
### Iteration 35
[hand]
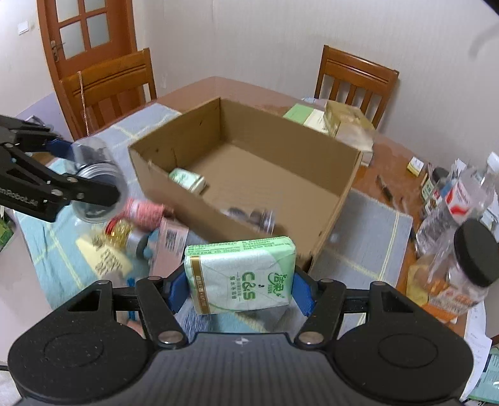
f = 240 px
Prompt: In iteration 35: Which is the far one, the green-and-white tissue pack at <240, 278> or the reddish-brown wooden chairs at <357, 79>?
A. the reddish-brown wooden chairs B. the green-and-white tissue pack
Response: A


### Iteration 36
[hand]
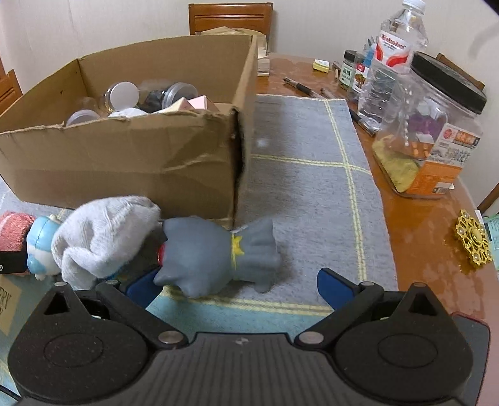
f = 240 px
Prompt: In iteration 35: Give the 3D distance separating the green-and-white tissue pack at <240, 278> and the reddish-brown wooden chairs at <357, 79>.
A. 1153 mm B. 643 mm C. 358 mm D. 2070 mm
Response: A

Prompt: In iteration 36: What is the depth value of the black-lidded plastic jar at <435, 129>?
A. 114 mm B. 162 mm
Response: B

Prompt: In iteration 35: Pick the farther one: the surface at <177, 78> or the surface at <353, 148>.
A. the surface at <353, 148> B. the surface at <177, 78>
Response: B

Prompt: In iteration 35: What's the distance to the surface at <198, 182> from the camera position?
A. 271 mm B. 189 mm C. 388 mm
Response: C

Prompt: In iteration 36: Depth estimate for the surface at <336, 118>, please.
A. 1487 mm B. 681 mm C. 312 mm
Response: C

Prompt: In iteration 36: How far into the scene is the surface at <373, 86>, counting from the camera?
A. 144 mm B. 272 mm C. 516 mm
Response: B

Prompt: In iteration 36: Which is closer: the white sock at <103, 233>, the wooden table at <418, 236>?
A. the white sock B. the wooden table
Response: A

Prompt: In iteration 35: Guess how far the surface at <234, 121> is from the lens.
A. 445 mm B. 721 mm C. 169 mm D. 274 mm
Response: A

